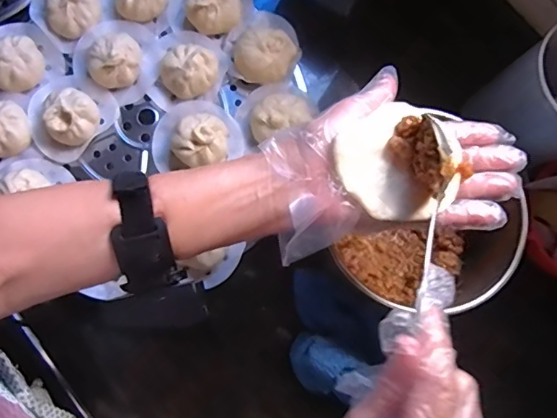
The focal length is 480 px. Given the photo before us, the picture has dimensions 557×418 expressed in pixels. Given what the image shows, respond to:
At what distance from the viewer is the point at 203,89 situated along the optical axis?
1.682ft

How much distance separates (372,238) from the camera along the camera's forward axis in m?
0.498

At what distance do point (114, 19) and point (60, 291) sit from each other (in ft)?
1.168

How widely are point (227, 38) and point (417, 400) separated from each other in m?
0.432

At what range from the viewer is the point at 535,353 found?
536 millimetres

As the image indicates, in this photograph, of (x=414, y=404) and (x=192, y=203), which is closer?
(x=414, y=404)

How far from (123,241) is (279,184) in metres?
0.107

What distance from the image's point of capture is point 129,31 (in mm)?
522

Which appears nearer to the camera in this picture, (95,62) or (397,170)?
(397,170)

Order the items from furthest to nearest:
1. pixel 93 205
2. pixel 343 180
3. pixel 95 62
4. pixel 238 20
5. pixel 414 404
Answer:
pixel 238 20 → pixel 95 62 → pixel 343 180 → pixel 93 205 → pixel 414 404

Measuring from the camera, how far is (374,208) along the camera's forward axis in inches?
12.91

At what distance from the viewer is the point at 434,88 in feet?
2.000

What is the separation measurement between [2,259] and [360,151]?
0.237m

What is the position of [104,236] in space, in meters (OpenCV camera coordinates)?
(-0.110, 0.017, 0.289)

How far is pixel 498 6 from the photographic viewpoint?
0.568 meters

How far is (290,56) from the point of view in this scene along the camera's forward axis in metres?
0.540

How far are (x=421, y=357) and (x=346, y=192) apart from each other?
0.112 m

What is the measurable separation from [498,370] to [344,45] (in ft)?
1.320

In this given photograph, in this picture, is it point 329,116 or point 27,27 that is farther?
point 27,27

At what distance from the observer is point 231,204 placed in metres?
0.314

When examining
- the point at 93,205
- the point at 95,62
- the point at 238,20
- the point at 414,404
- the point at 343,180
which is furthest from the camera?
the point at 238,20

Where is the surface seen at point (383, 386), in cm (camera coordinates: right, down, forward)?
(5.3, 9.3, 26.4)

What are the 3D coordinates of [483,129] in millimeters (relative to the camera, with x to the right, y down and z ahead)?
(145, -58, 376)
